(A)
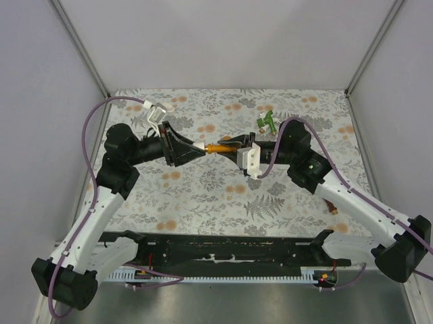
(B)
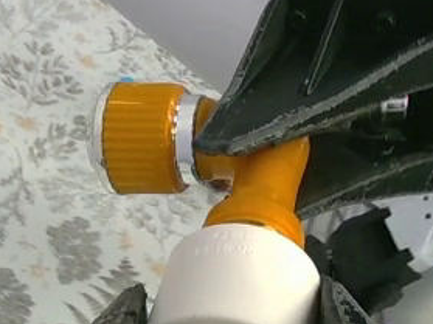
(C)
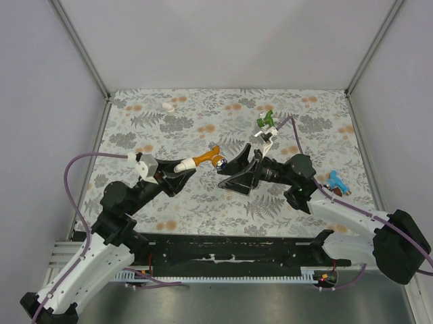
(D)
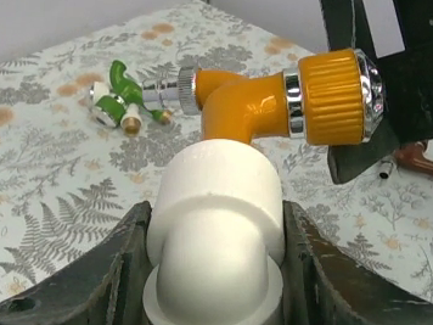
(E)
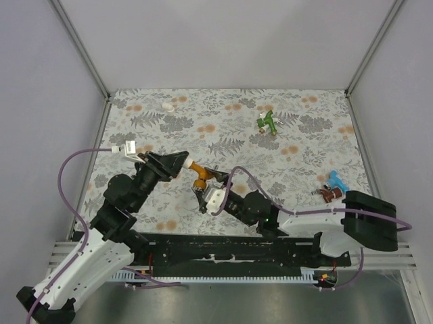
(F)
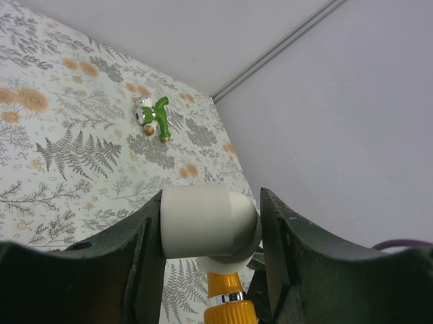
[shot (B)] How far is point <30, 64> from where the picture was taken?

about 66.5cm

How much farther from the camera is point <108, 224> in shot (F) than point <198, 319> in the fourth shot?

32.0cm

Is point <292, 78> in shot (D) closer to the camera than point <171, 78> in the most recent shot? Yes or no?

yes

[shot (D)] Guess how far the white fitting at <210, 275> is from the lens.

about 10.3cm

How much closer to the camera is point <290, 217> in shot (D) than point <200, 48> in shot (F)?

66.8cm

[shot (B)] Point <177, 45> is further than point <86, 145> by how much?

about 21.7cm

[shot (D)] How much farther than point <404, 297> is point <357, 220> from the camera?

about 47.6cm

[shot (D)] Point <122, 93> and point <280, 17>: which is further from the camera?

point <280, 17>

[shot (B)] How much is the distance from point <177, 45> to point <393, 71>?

about 69.4cm

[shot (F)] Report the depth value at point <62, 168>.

about 40.9cm

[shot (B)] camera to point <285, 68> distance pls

about 19.9cm

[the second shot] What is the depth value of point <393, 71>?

about 18.0cm

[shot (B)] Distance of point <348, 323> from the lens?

about 11.1cm

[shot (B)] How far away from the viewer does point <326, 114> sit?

about 17.7cm

